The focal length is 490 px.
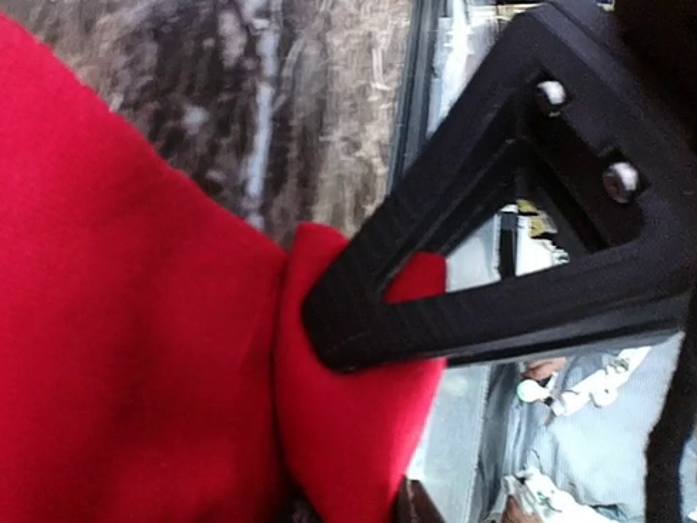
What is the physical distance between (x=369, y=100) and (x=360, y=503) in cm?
12.5

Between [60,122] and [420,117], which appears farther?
[420,117]

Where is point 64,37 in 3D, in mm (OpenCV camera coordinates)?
(-36, -28, 50)

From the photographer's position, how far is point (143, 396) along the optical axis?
6.3 cm

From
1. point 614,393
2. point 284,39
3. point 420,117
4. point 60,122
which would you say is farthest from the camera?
point 614,393

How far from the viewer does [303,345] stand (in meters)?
0.09

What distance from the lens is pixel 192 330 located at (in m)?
0.07

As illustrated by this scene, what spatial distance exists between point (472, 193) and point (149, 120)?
0.204 feet

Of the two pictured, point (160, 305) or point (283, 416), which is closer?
point (160, 305)

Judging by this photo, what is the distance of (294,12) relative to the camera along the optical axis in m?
0.11

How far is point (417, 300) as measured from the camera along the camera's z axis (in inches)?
3.29

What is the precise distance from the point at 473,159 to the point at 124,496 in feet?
0.27

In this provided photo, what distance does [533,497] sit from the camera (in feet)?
2.44

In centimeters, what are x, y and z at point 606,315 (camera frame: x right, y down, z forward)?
(4.1, 0.9, 7.0)

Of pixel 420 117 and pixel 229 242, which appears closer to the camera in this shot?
pixel 229 242

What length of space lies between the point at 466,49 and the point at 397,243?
12.76 inches

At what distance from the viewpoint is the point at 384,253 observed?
0.09 meters

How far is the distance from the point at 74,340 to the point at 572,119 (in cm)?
8.5

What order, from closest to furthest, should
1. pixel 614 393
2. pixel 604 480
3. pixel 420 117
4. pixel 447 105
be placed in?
1. pixel 420 117
2. pixel 447 105
3. pixel 604 480
4. pixel 614 393

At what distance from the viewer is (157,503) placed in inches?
2.51

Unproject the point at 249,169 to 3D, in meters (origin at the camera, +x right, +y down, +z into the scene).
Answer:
(-0.019, -0.018, 0.093)

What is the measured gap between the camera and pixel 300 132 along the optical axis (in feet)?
0.37

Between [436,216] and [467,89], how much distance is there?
0.084ft
